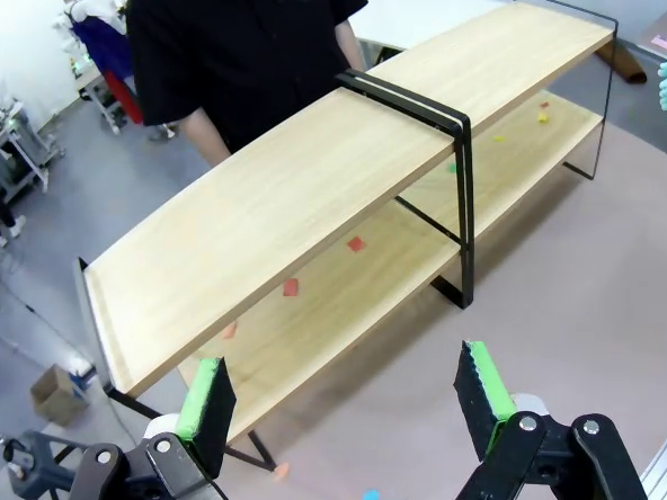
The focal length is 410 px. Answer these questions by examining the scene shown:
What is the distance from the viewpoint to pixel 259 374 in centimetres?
48.4

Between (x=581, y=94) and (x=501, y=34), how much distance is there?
7.637 ft

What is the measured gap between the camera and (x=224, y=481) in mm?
560

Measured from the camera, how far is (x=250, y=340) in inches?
20.40

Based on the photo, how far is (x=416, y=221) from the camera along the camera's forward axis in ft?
1.868

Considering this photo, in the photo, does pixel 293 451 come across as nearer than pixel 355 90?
No

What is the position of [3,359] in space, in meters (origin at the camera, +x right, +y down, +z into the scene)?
(-2.334, 0.758, 2.128)

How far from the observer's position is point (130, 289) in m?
0.381

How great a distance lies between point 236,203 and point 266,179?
0.040 metres

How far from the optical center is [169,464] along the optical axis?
0.082m

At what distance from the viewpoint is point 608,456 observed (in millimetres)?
71

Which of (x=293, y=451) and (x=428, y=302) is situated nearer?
(x=293, y=451)

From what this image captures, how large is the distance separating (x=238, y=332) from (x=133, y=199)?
263.3cm

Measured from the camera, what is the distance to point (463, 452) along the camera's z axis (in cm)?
50.2

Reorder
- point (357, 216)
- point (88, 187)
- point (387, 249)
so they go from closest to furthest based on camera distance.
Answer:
point (357, 216)
point (387, 249)
point (88, 187)

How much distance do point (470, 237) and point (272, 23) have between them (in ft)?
1.746

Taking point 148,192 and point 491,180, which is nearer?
point 491,180

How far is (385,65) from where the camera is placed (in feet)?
1.651

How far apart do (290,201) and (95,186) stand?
11.243 ft

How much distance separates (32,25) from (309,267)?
566.5 centimetres

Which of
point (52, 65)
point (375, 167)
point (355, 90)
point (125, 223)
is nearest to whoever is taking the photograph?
point (375, 167)

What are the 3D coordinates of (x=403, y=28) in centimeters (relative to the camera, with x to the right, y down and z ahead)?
(26.0, -83.3, 136.4)

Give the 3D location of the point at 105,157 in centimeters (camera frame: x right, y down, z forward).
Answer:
(-216.7, -88.8, 339.5)
